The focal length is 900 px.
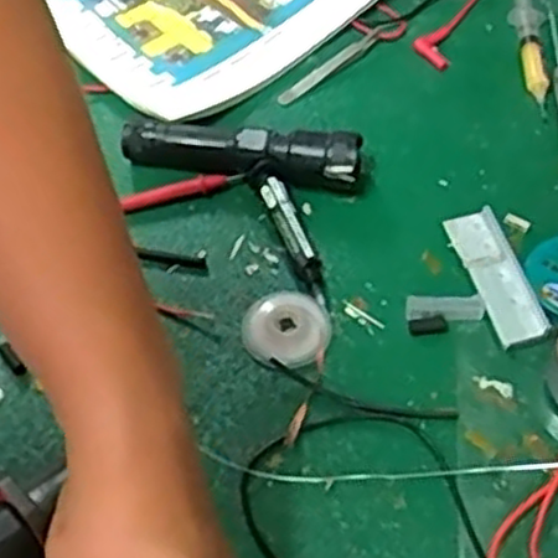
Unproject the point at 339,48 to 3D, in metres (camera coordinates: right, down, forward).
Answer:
(0.048, -0.183, 0.706)

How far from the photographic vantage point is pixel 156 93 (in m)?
0.68

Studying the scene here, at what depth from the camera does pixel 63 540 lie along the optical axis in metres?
0.36

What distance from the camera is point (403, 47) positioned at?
0.70 metres

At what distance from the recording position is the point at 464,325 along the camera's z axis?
0.56m

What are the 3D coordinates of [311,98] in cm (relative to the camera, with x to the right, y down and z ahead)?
(2.5, -13.7, 67.8)

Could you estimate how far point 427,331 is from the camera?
21.73 inches

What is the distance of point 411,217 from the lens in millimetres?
605

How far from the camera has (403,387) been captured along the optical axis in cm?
53.4

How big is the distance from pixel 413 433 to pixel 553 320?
11.5cm

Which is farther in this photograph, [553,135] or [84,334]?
[553,135]

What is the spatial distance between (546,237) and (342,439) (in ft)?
0.63

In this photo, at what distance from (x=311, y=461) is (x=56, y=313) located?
0.724 feet

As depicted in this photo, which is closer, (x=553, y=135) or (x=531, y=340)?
(x=531, y=340)

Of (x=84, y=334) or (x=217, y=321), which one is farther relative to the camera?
(x=217, y=321)

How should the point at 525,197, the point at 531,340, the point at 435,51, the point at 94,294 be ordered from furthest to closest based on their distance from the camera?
the point at 435,51, the point at 525,197, the point at 531,340, the point at 94,294

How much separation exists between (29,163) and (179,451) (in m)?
0.13

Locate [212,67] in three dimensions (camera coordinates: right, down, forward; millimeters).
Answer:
(-51, -162, 686)

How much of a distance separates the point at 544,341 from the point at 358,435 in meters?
0.13

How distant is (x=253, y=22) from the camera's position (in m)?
0.72

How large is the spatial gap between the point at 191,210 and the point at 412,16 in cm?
25.9

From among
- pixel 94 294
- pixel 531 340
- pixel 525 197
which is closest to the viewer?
pixel 94 294

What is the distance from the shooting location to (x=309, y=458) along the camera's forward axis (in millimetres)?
507
